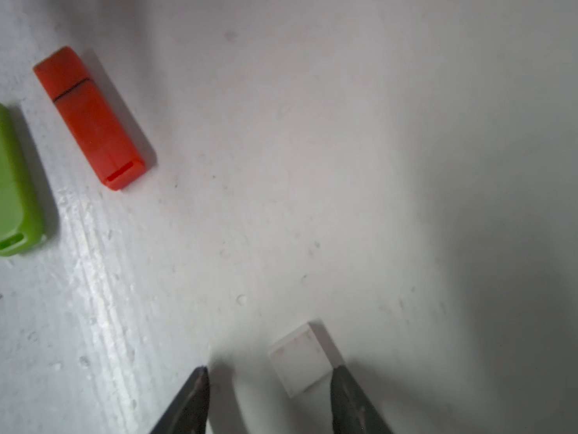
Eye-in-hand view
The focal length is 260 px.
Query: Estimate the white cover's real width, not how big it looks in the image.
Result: 1.9 cm
